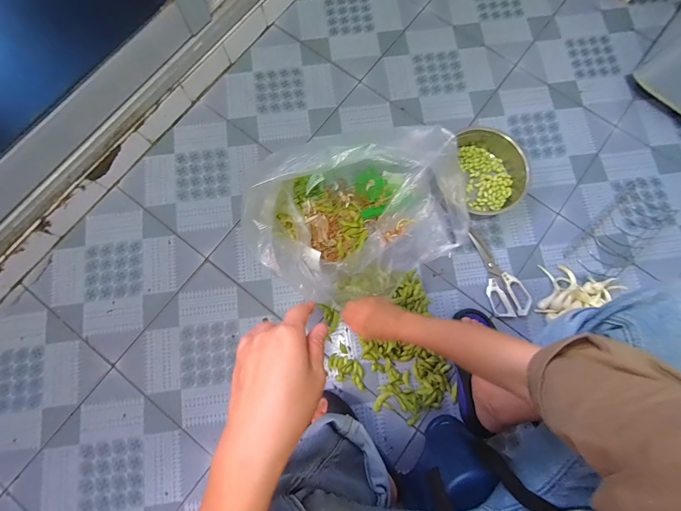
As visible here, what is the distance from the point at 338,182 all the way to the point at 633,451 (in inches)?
24.32

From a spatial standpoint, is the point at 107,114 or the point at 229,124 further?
the point at 229,124

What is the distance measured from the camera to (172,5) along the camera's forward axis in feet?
2.065

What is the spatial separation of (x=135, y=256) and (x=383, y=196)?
23.16 inches

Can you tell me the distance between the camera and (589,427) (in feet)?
0.866

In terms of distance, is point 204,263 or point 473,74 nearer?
point 204,263

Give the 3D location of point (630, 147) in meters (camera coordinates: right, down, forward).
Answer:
(0.731, -0.271, 0.774)

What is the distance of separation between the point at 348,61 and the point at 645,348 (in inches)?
33.41

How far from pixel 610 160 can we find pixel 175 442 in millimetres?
1204

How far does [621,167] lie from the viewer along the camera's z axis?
0.759 meters

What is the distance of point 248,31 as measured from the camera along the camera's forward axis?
2.616 feet

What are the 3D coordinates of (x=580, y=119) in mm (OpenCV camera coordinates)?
(615, -348, 786)

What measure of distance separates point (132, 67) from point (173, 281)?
0.461 metres

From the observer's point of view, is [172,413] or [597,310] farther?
[172,413]

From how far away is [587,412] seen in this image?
27.3 centimetres

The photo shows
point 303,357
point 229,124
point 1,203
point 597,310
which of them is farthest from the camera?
point 229,124

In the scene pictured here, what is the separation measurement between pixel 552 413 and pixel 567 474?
5.21 inches

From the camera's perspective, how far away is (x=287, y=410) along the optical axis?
218 mm

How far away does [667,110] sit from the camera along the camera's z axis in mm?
770

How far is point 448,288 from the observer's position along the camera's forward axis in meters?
0.711

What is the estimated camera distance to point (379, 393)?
666 mm

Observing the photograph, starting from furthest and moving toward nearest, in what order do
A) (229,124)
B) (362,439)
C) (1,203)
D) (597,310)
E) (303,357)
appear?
(229,124), (1,203), (362,439), (597,310), (303,357)

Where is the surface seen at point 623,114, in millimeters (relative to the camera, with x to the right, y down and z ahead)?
(728, -362, 791)
